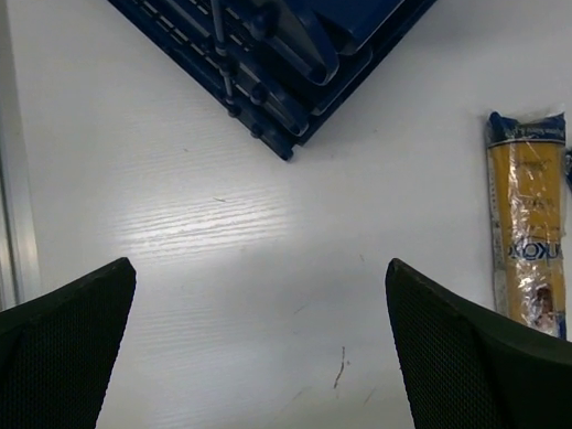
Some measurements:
Question: How much greater is the camera distance to the spot at pixel (362, 10) than to the spot at pixel (399, 306)? Use cm.
Answer: Just about 6.7 cm.

Question: How much greater is the camera distance to the spot at pixel (283, 231) than to the spot at pixel (14, 314)? Use cm.
Answer: Just about 32.2 cm.

Question: How much greater is the camera distance to the spot at pixel (200, 171) than to the spot at pixel (346, 3)? Use cm.
Answer: Just about 21.5 cm.

Question: What's the distance from my viewpoint to the spot at pixel (462, 403)? Use cm.
Answer: 8.7 cm.

Question: I'm wondering how far the spot at pixel (346, 3) is from the spot at pixel (399, 306). Use cm.
Answer: They're about 14.1 cm apart.

